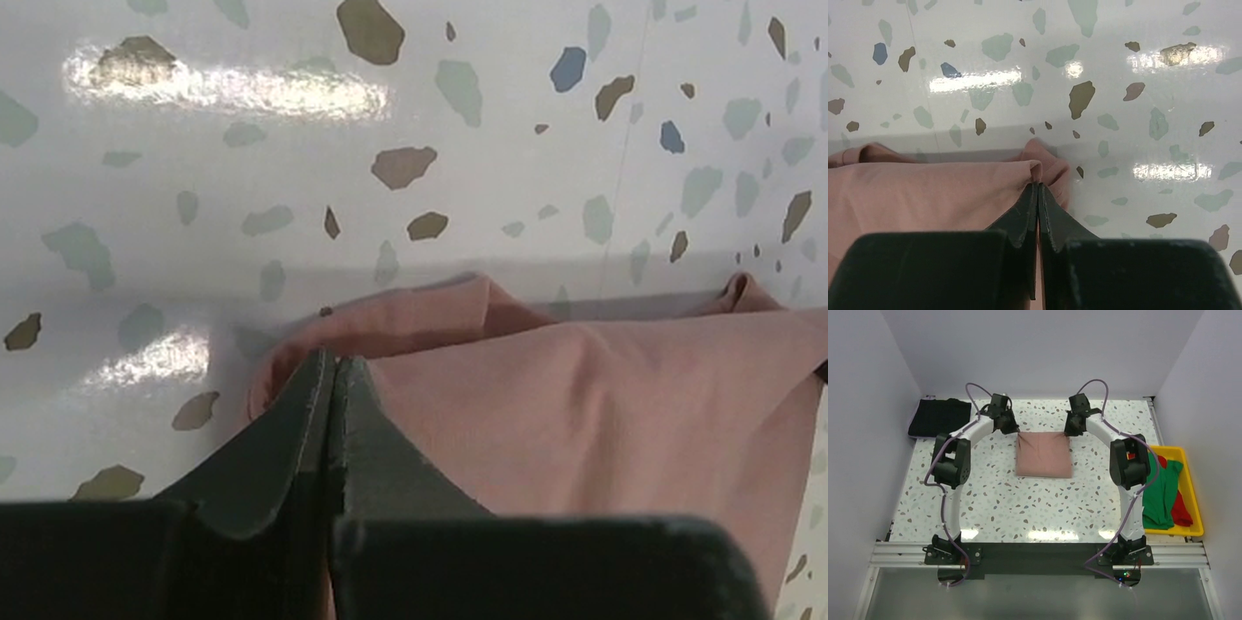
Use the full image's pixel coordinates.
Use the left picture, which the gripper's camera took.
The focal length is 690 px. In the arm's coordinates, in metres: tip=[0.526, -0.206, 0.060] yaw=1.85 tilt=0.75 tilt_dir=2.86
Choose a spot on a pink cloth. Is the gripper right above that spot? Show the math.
Pink cloth: at (608, 424)
Going straight down, the gripper lands at: (270, 310)
Offset right in the image: about 0.087 m
Offset up in the image: about -0.036 m
Image right, in the arm's axes = (cos(yaw), sin(yaw)) = (cos(1.85), sin(1.85)) = (-0.276, 0.961)
Image up, in the arm's axes = (-sin(yaw), cos(yaw)) = (-0.961, -0.276)
Move = offset right * image right + offset up * image up = 0.087 * (-0.276, 0.961) + (-0.036) * (-0.961, -0.276) = (0.011, 0.094) m
New position = tip + move = (0.526, -0.206) + (0.011, 0.094) = (0.537, -0.112) m
Length of the move = sqrt(0.011^2 + 0.094^2) = 0.095 m
Lined up (within 0.02 m)? 0.095 >= 0.02, so no
